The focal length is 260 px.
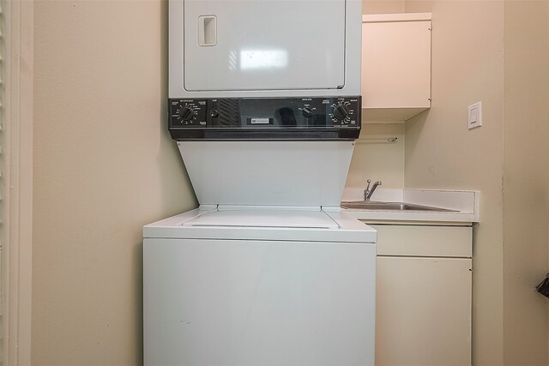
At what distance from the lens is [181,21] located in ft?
3.54

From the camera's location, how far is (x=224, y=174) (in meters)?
1.22

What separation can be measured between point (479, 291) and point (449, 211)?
378 millimetres

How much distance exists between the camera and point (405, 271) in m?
1.24

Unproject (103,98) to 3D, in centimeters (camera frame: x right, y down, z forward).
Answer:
(-47, -23, 70)

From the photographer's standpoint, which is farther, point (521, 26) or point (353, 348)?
point (521, 26)

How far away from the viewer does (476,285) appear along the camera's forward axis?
1198 mm

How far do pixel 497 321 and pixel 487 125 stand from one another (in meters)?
0.84

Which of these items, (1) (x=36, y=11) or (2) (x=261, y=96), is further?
(2) (x=261, y=96)

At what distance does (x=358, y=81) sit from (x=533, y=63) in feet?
2.41

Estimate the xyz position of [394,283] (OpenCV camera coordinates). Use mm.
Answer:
(585, 491, 1247)

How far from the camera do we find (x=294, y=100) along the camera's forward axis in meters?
1.06

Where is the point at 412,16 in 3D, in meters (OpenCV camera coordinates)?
(0.87, -1.05, 1.61)

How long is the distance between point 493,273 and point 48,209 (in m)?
1.56

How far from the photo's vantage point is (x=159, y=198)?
3.34 feet

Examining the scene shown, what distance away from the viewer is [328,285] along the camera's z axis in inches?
30.1

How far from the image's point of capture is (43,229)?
0.53 m

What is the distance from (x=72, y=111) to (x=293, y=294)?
76 cm

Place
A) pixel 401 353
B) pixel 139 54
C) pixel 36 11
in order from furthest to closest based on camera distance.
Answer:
pixel 401 353
pixel 139 54
pixel 36 11

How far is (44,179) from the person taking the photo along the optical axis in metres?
0.53

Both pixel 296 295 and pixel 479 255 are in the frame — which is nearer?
pixel 296 295

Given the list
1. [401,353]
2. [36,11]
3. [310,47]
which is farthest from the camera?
[401,353]

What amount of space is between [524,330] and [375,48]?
1627 millimetres
